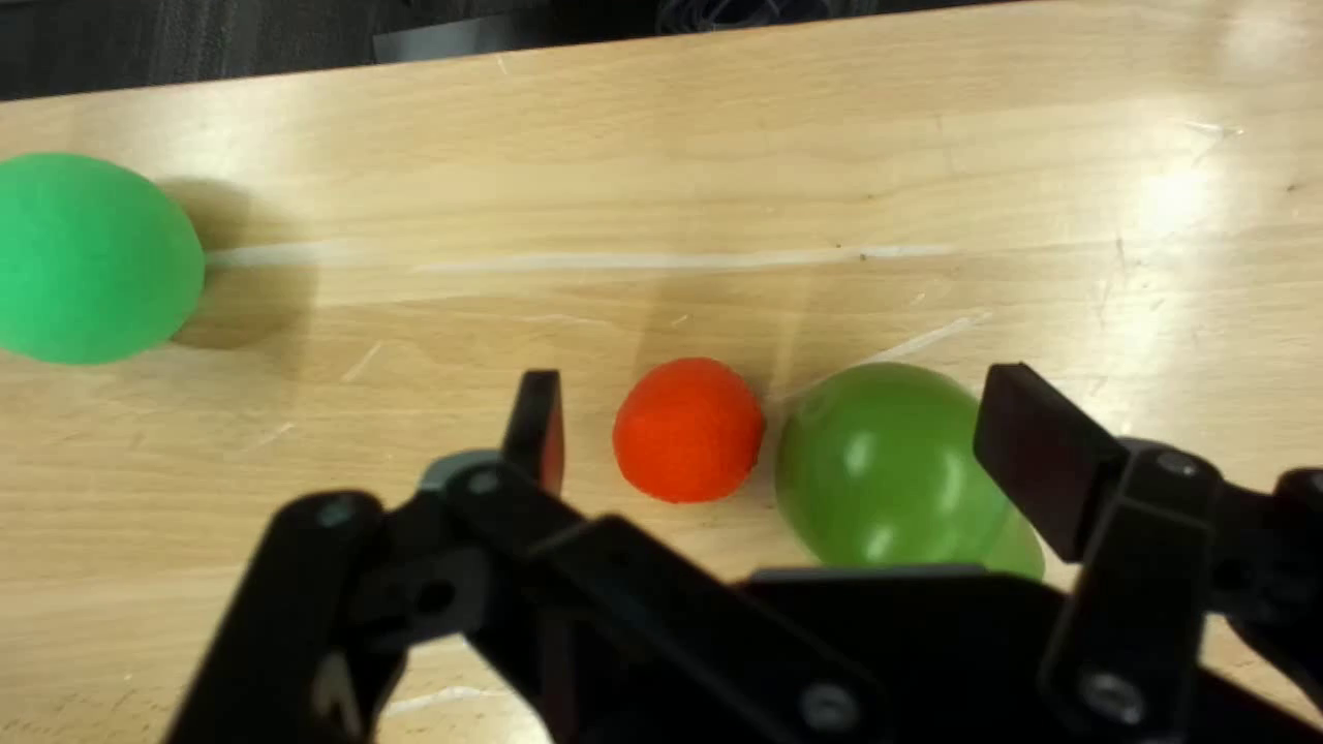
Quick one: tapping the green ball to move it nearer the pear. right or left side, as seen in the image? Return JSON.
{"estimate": "left"}
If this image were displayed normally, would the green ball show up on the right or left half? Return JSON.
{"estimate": "left"}
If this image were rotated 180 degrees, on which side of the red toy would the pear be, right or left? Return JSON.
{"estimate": "left"}
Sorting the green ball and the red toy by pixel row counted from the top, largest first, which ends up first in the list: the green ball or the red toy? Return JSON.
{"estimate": "the red toy"}
